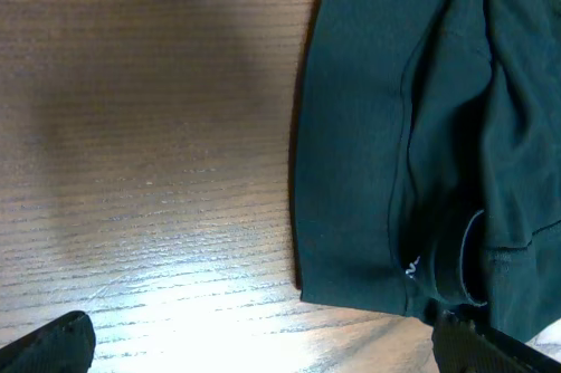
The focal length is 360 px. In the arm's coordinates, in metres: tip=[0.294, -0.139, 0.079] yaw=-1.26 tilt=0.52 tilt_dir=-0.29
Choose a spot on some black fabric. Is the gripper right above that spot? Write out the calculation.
Black fabric: at (457, 171)
Where the gripper would land: (207, 262)
Offset right in the image ≈ 0.140 m
Offset up in the image ≈ 0.049 m
Image right, in the arm's axes = (cos(yaw), sin(yaw)) = (cos(-1.26), sin(-1.26)) = (0.306, -0.952)
Image up, in the arm's axes = (-sin(yaw), cos(yaw)) = (0.952, 0.306)
Move = offset right × image right + offset up × image up = 0.140 × (0.306, -0.952) + 0.049 × (0.952, 0.306) = (0.089, -0.118) m
New position = tip + move = (0.294, -0.139) + (0.089, -0.118) = (0.383, -0.257) m
Length of the move = √(0.089² + (-0.118)²) = 0.148 m
Lined up (within 0.02 m)? 0.148 ≥ 0.02, so no
